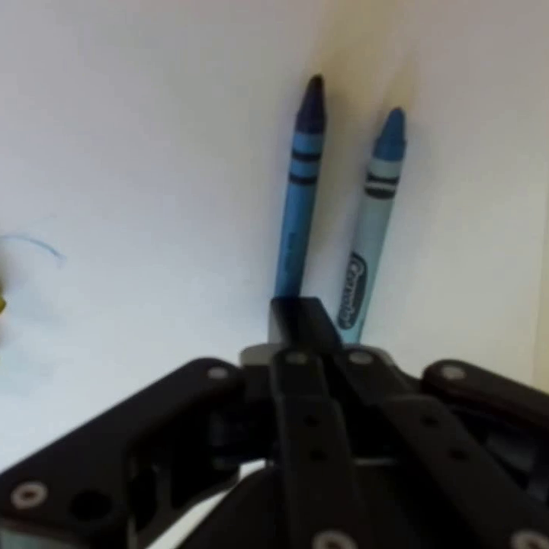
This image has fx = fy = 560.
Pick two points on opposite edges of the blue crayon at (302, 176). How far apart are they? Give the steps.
Actual size ≈ 6.4 cm
Edges: (286, 296), (317, 74)
Size in pixels = √((317 - 286)² + (296 - 74)²) = 224 px
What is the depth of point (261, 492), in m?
0.09
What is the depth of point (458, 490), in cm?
7.9
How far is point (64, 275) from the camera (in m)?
0.16
